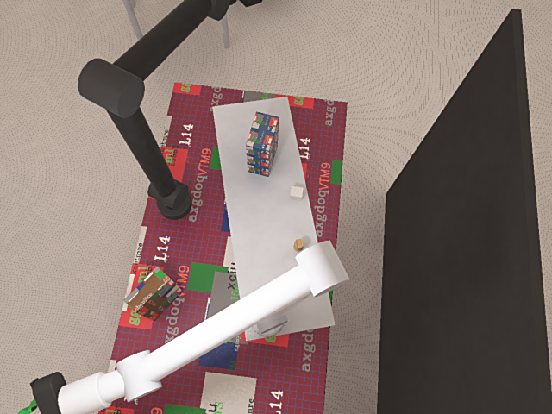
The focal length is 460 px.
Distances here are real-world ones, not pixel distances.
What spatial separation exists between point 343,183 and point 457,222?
89.5 cm

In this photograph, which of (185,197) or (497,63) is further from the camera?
(185,197)

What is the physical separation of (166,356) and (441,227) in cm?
79.5

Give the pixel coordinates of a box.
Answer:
[262,143]

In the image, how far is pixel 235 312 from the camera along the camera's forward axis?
809 mm

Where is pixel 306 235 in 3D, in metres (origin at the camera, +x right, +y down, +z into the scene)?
(0.081, 0.076, 1.208)

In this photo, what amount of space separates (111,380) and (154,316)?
23.5 cm

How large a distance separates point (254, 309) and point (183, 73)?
1649 millimetres

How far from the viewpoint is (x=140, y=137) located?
2.722ft

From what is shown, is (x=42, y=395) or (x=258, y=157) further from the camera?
(x=258, y=157)

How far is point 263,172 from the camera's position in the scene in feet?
4.067

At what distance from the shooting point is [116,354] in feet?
3.601

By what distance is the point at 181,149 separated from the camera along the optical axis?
1287mm

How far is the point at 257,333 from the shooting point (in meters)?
1.114

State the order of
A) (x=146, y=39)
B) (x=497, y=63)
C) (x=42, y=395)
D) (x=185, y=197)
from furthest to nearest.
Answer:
(x=185, y=197), (x=497, y=63), (x=42, y=395), (x=146, y=39)

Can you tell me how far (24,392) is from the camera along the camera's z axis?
5.537 feet

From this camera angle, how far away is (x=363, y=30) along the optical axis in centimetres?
228.5

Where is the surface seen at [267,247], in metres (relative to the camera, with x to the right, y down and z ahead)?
(-0.021, 0.105, 1.195)
